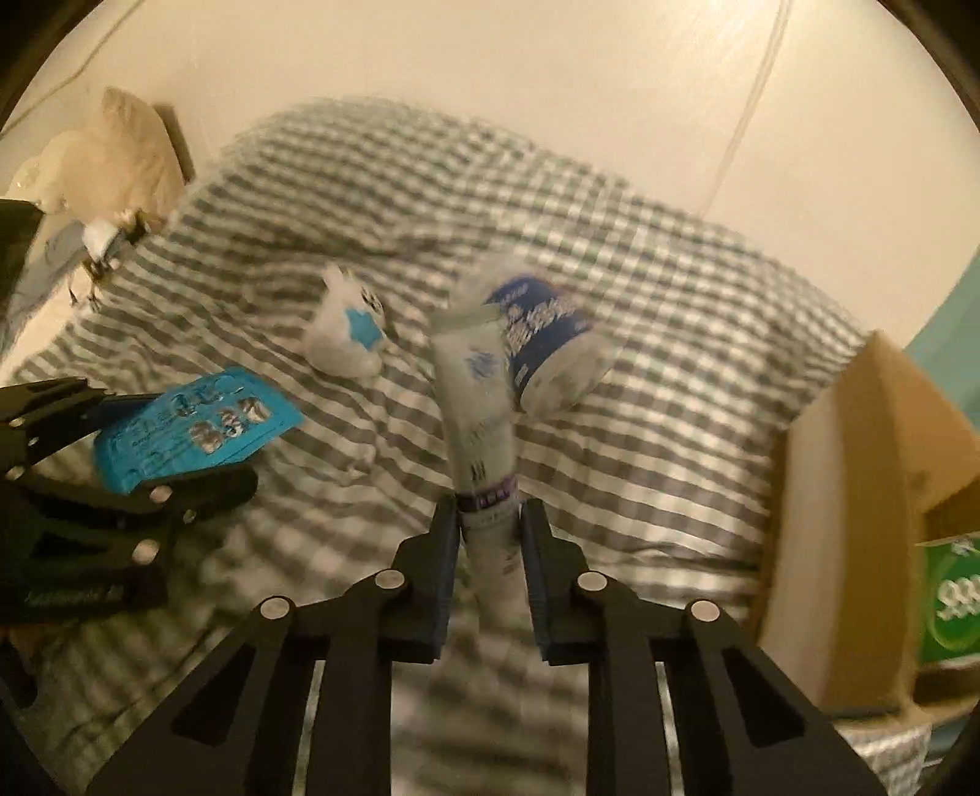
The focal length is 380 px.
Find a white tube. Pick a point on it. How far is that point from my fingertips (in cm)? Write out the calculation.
Where the fingertips would meet: at (492, 513), depth ≈ 12.9 cm
White tube: at (474, 396), depth ≈ 8.8 cm
Ahead = object depth − fingertip depth = 8.8 − 12.9 = -4.1 cm
Right of the fingertips ≈ -0.5 cm
Down from the fingertips ≈ -3.9 cm
Distance = √(ahead² + right² + down²) = √((-4.1)² + (-0.5)² + (-3.9)²) = 5.7 cm
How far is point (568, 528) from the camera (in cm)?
17.3
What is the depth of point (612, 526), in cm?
17.2
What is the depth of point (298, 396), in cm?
19.4
